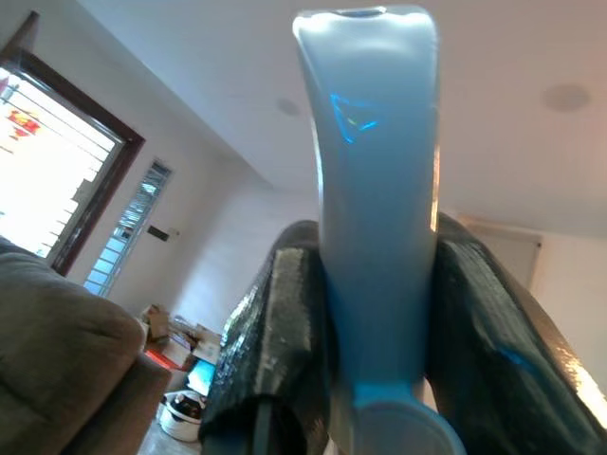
As for pixel (370, 242) and pixel (98, 407), the farther away is pixel (98, 407).
From where the picture was taken, pixel (20, 330) is about 83.8 cm away.
A string stretched from pixel (397, 142) to pixel (370, 242) would measure 1.7 cm.
Along the camera's viewing axis, pixel (397, 142) is 6.5 cm out.
Pixel (419, 148) has a depth from the camera of 6.5 cm.
